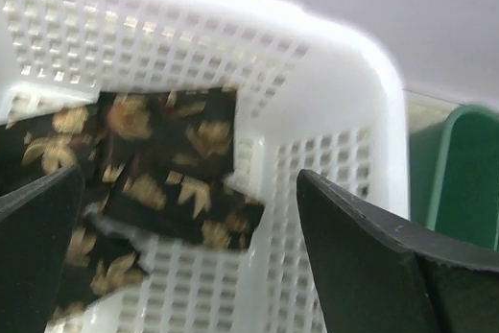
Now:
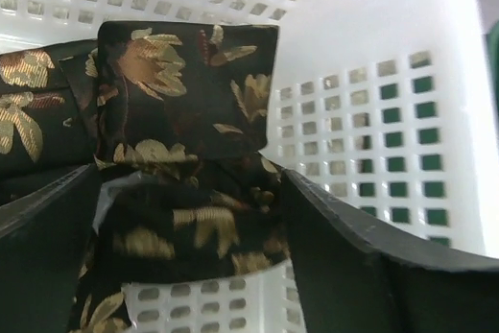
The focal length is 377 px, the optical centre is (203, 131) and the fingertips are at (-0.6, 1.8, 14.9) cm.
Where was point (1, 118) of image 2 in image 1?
[50, 154]
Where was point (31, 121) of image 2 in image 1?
[69, 155]
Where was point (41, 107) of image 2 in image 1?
[76, 146]
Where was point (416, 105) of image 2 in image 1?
[359, 167]
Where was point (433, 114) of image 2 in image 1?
[368, 175]
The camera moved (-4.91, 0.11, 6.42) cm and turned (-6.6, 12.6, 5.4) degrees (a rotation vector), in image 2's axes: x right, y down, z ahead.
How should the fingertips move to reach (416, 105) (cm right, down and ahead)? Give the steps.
Same point in image 1: (359, 167)
Lens distortion: small
Corrected for the turn = (359, 167) rotated by (6.6, -12.6, -5.4) degrees = (269, 112)
Parallax in x = 269 - 416 = -147 px
Pixels from centre = 269 - 203 = 66 px
Depth = (focal length · move right - pixels from centre · move ahead) / parallax = (377 · (-4.91) - 66 · 6.42) / (-147) = (-1851.07 - 423.72) / (-147) = -2274.79 / (-147) = 15.5 cm
Right of the camera = (x - centre x) · depth / focal length = (416 - 203) · 15.5 / 377 = 8.8 cm
Down from the camera = (y - centre y) · depth / focal length = (105 - 131) · 15.5 / 377 = -1.1 cm
Offset = (right, down, depth) - fingertips = (8.8, -1.1, 15.5) - (-0.6, 1.8, 14.9) = (9.4, -2.9, 0.6) cm
Is that point where the fingertips would close? no
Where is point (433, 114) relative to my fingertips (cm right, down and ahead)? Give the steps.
Same point in image 1: (368, 175)
Lens distortion: small
Corrected for the turn = (368, 175) rotated by (6.6, -12.6, -5.4) degrees = (277, 119)
Parallax in x = 277 - 433 = -156 px
Pixels from centre = 277 - 203 = 74 px
Depth = (focal length · move right - pixels from centre · move ahead) / parallax = (377 · (-4.91) - 74 · 6.42) / (-156) = (-1851.07 - 475.08) / (-156) = -2326.15 / (-156) = 14.9 cm
Right of the camera = (x - centre x) · depth / focal length = (433 - 203) · 14.9 / 377 = 9.1 cm
Down from the camera = (y - centre y) · depth / focal length = (114 - 131) · 14.9 / 377 = -0.7 cm
Offset = (right, down, depth) - fingertips = (9.1, -0.7, 14.9) - (-0.6, 1.8, 14.9) = (9.7, -2.5, 0.0) cm
Is that point where the fingertips would close? no
